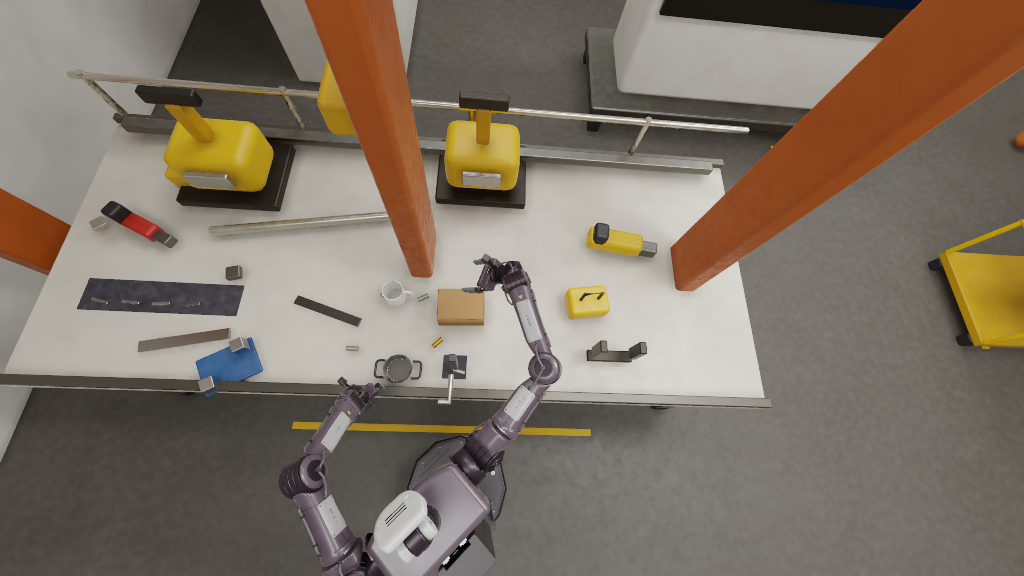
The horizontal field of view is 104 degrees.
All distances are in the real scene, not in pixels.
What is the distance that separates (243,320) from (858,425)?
144.56 inches

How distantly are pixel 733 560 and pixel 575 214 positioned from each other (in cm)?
220.7

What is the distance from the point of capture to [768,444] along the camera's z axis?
2593mm

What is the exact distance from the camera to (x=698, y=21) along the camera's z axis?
102.30 inches

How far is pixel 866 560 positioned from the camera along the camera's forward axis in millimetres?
2403

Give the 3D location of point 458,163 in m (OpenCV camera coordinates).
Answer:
(-0.236, -0.549, 1.773)

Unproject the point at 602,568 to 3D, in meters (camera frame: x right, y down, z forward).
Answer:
(0.511, 1.584, 2.271)

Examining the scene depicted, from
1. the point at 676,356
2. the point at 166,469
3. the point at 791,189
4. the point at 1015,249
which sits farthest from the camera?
the point at 1015,249

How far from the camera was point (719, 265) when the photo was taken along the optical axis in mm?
1641

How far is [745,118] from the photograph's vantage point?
10.490ft

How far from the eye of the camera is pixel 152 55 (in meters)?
3.049

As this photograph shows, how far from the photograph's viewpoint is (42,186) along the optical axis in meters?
2.341

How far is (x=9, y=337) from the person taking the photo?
2.215 meters

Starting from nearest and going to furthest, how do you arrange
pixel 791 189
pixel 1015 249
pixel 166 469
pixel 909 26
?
pixel 909 26, pixel 791 189, pixel 166 469, pixel 1015 249

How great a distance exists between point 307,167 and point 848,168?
6.976ft

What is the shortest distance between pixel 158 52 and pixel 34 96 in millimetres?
1103

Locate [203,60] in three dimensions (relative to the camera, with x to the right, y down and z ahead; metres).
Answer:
(-2.520, -1.858, 3.286)

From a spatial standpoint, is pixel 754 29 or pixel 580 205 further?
pixel 754 29

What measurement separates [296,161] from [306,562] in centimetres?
210.9

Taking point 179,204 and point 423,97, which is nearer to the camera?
point 179,204

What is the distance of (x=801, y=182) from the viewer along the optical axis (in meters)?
1.184

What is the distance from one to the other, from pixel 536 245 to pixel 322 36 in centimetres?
131.6

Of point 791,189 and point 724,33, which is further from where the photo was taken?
point 724,33
